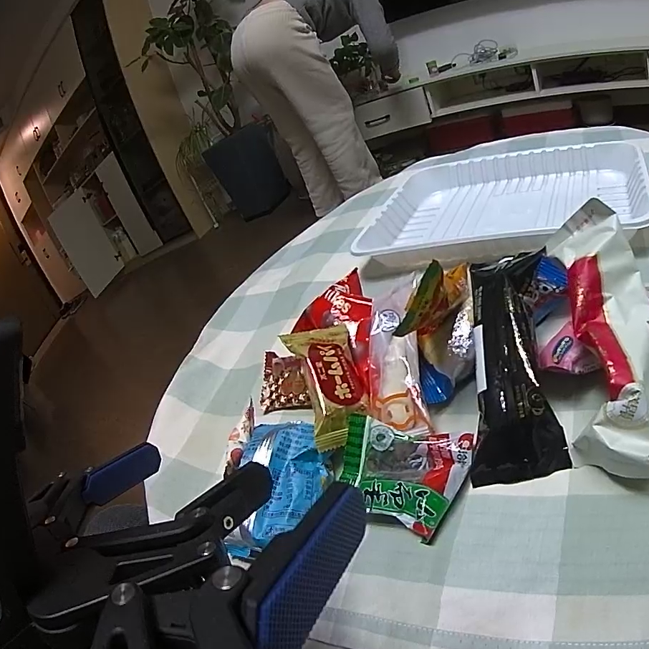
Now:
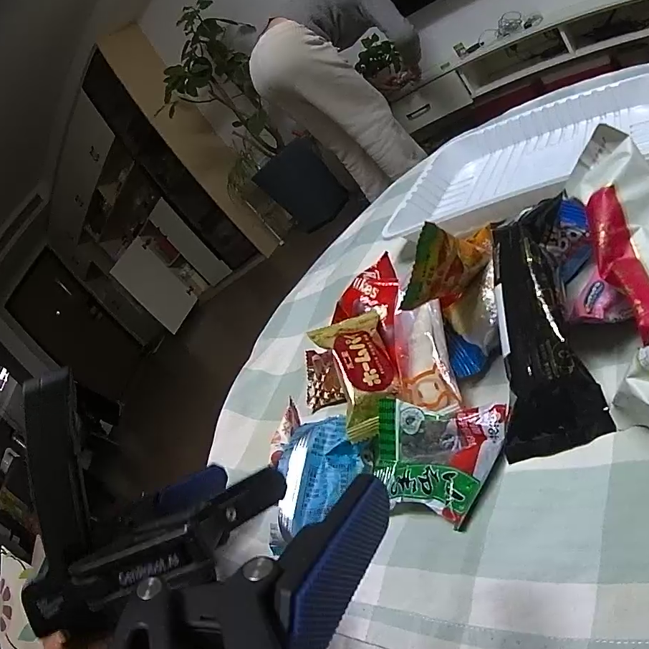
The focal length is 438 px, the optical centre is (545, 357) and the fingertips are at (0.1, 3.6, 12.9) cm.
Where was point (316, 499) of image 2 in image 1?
[279, 501]
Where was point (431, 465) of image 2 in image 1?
[403, 481]
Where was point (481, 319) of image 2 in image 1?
[452, 352]
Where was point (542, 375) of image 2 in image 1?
[515, 413]
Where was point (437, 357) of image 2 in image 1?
[411, 382]
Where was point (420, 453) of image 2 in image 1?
[385, 469]
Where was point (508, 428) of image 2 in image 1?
[476, 455]
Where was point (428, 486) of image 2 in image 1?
[401, 501]
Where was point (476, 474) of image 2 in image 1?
[445, 494]
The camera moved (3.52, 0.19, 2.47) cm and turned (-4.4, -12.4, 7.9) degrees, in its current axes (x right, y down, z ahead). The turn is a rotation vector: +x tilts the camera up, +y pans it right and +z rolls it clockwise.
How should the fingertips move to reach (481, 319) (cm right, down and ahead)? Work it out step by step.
Match in image 1: (452, 352)
Lens distortion: small
Without the rotation = (452, 352) rotated by (4.4, 12.4, -7.9) degrees = (546, 325)
Disparity in x = 546 - 481 = 65 px
Pixels from centre = 546 - 545 = 1 px
Depth = (focal length * move right - pixels from centre * move ahead) / disparity = (438 * 3.52 - 1 * 2.47) / 65 = (1541.76 - 2.47) / 65 = 1539.29 / 65 = 23.7 cm
Right of the camera = (x - centre x) * depth / focal length = (481 - 545) * 23.7 / 438 = -3.5 cm
Down from the camera = (y - centre y) * depth / focal length = (319 - 357) * 23.7 / 438 = -2.1 cm
From the fingertips = (right, down, depth) - fingertips = (-3.5, -2.1, 23.7) - (0.1, 3.6, 12.9) = (-3.6, -5.7, 10.8) cm
Between the fingers? no
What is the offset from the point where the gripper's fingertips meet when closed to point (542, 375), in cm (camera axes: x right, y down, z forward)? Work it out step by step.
Match in image 1: (515, 413)
Lens distortion: small
Without the rotation = (515, 413) rotated by (4.4, 12.4, -7.9) degrees = (616, 376)
Disparity in x = 616 - 542 = 74 px
Pixels from centre = 616 - 545 = 71 px
Depth = (focal length * move right - pixels from centre * move ahead) / disparity = (438 * 3.52 - 71 * 2.47) / 74 = (1541.76 - 175.37) / 74 = 1366.39 / 74 = 18.5 cm
Right of the camera = (x - centre x) * depth / focal length = (542 - 545) * 18.5 / 438 = -0.1 cm
Down from the camera = (y - centre y) * depth / focal length = (375 - 357) * 18.5 / 438 = 0.8 cm
From the fingertips = (right, down, depth) - fingertips = (-0.1, 0.8, 18.5) - (0.1, 3.6, 12.9) = (-0.2, -2.8, 5.6) cm
Between the fingers? no
